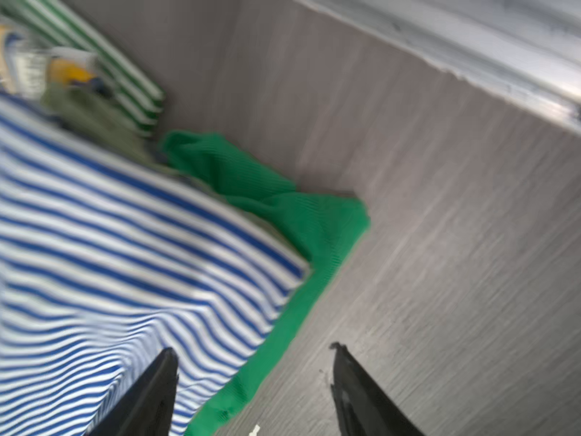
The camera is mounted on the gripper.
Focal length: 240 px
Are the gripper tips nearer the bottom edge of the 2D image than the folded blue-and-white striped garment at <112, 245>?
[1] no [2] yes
[2] yes
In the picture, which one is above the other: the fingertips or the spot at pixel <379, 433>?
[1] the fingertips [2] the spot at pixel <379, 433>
[1] the fingertips
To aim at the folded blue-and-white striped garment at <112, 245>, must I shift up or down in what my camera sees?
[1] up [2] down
[1] up
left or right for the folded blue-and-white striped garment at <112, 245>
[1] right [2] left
[2] left
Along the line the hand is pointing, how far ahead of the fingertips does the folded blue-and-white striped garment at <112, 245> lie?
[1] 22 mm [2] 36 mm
[2] 36 mm
